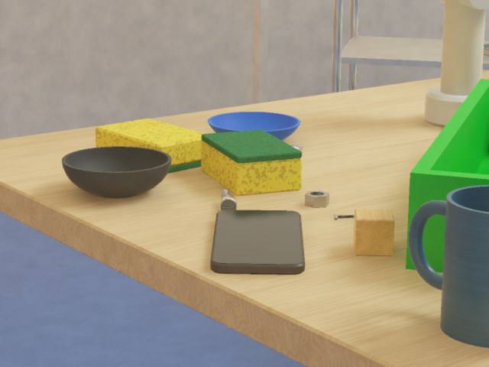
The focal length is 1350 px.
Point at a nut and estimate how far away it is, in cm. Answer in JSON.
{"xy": [316, 199], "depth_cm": 117.6}
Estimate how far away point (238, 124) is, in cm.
145.1
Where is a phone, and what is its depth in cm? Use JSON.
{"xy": [257, 242], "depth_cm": 105.3}
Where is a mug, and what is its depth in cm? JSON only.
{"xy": [458, 262], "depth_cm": 86.9}
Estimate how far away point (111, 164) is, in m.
1.26
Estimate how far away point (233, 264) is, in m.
1.00
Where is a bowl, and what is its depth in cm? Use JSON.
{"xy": [116, 163], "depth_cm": 125.8}
